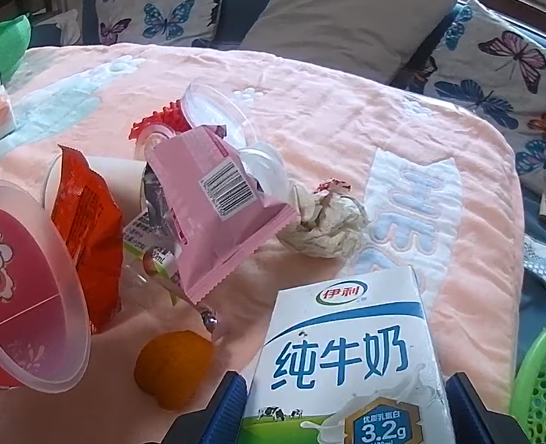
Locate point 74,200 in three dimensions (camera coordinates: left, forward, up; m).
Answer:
(0.127, 0.216, 0.018)

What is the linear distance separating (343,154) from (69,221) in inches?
10.25

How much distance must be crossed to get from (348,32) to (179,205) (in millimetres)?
987

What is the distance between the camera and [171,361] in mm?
200

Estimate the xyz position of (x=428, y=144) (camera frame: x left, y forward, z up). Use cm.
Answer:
(-17.2, 39.9, 9.4)

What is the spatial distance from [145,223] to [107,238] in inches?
1.57

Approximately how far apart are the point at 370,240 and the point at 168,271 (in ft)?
0.526

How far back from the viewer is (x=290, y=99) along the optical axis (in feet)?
1.477

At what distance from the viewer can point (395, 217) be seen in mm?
314

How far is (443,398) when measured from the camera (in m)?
0.086

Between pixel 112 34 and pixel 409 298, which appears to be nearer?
pixel 409 298

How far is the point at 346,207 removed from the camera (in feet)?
0.844

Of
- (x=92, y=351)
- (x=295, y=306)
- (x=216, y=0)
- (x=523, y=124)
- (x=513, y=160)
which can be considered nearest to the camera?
(x=295, y=306)

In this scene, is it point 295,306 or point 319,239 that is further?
point 319,239

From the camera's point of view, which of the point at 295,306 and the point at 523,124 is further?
the point at 523,124

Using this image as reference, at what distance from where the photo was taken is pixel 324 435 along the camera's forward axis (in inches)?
3.50

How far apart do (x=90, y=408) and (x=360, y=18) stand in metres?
1.113

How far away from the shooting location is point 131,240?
0.231m

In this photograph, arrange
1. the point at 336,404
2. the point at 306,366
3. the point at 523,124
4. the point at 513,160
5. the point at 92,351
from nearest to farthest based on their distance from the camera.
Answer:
the point at 336,404, the point at 306,366, the point at 92,351, the point at 513,160, the point at 523,124

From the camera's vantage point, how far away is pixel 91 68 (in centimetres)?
56.0

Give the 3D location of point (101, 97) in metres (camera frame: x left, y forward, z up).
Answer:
(0.246, 0.473, 0.179)

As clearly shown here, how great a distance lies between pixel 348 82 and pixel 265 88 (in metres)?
0.115

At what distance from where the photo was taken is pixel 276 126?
1.323 ft
